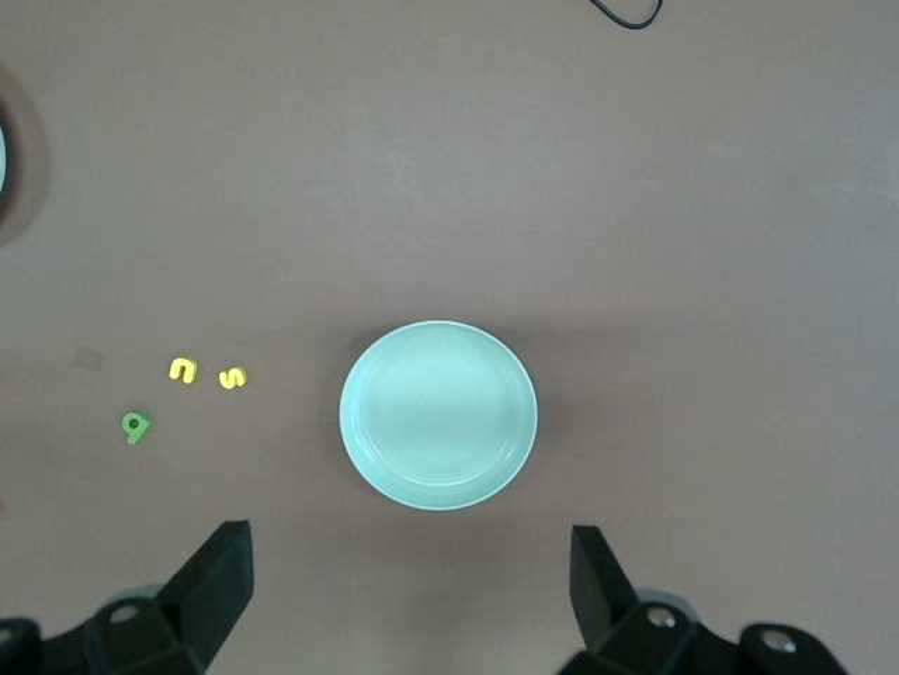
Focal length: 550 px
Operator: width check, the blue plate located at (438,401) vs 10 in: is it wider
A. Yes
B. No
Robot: B. No
